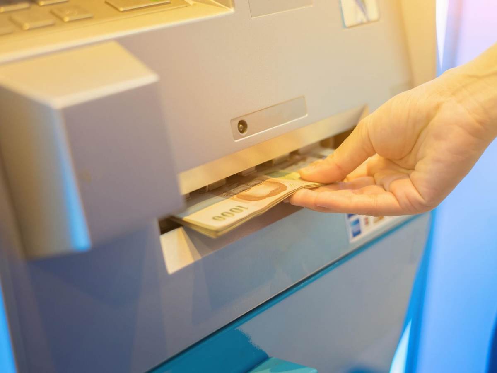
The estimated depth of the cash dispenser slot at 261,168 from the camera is 24.9 inches.
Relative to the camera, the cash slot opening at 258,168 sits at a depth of 25.0 inches.
